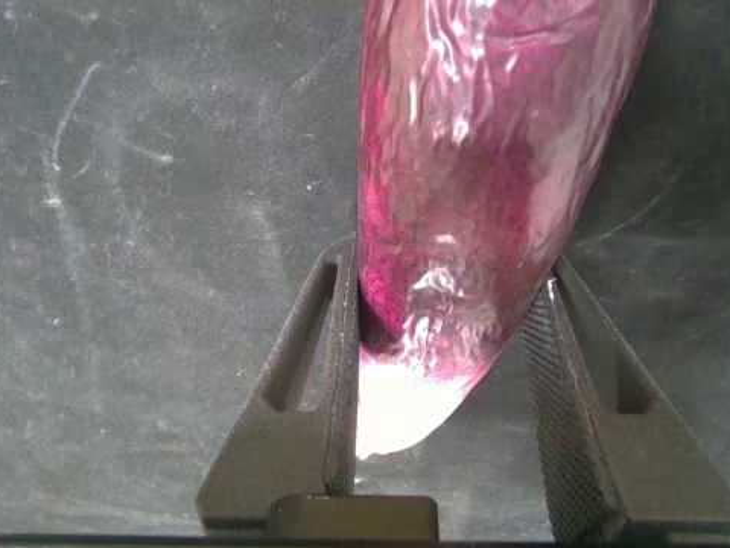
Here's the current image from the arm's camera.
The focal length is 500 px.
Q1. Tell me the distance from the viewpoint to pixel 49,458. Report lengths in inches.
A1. 8.0 inches.

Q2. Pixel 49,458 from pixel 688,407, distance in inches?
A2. 9.2 inches.

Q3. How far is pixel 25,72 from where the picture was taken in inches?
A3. 4.3 inches.

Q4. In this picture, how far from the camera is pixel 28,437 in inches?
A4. 7.7 inches.

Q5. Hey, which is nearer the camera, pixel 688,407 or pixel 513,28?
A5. Pixel 513,28.

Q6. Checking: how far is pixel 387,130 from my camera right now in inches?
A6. 3.2 inches.

